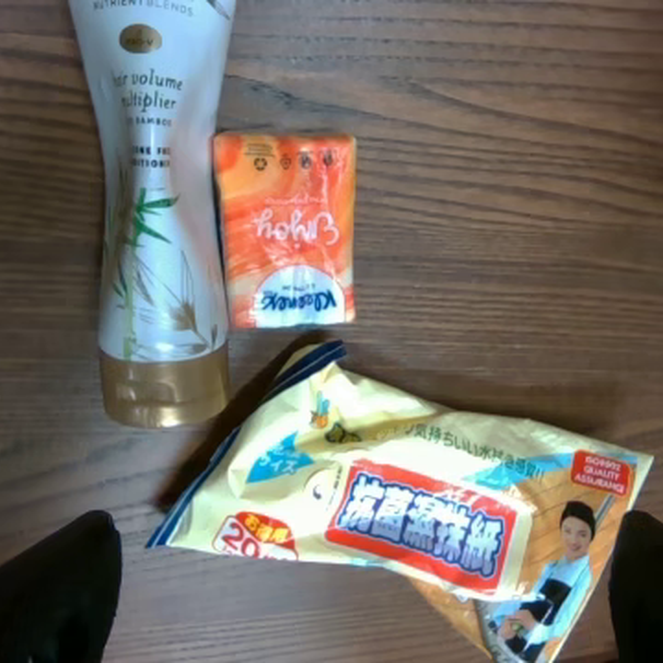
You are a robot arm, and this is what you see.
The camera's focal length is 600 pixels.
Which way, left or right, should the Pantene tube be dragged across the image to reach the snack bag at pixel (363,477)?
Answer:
right
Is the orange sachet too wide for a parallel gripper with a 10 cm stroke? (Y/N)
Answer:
N.
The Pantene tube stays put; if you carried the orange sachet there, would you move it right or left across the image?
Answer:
left
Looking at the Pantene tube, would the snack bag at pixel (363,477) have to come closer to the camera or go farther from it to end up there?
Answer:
closer
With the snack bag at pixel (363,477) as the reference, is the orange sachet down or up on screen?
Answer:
up
